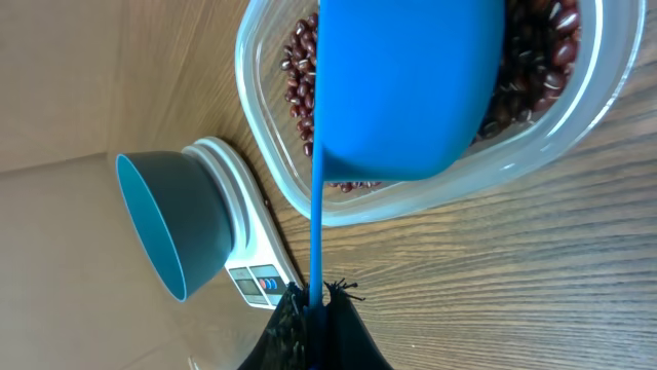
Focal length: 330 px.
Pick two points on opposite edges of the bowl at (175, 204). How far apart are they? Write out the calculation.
True size ≈ 14.0 cm
Edge pixels: (149, 153), (209, 280)
Size in the image = √((209 - 149)² + (280 - 153)²) = 140 px
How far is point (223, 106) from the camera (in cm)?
36.7
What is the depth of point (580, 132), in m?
0.084
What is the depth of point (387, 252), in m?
0.251
